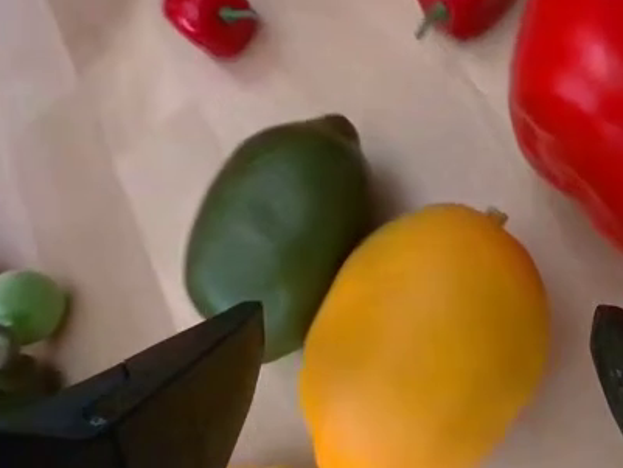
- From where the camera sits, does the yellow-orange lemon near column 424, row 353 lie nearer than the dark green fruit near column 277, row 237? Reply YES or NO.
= YES
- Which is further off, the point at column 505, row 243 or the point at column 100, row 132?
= point at column 100, row 132
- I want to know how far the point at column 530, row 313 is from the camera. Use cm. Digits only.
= 10.8
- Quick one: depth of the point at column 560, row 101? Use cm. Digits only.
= 8.8
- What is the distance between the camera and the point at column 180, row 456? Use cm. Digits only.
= 7.6
